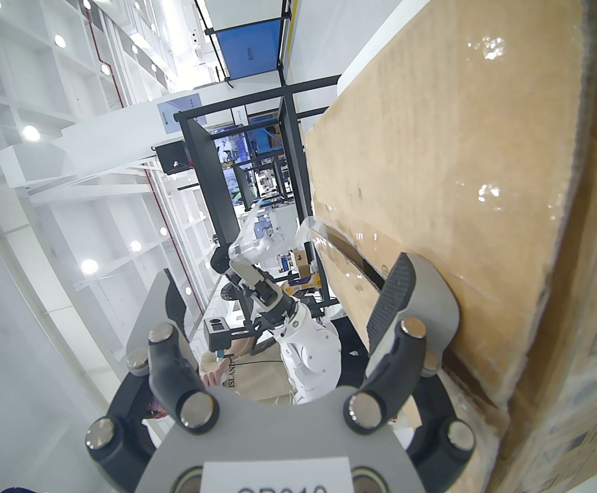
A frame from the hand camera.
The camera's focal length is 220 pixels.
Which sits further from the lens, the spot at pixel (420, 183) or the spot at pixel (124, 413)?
the spot at pixel (420, 183)
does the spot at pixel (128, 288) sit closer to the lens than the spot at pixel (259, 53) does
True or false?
false
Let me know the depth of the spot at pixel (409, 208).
10 centimeters
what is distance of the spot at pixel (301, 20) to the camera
238 centimeters
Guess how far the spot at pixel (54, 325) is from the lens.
310 centimeters
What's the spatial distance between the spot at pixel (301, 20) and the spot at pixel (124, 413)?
351 centimeters
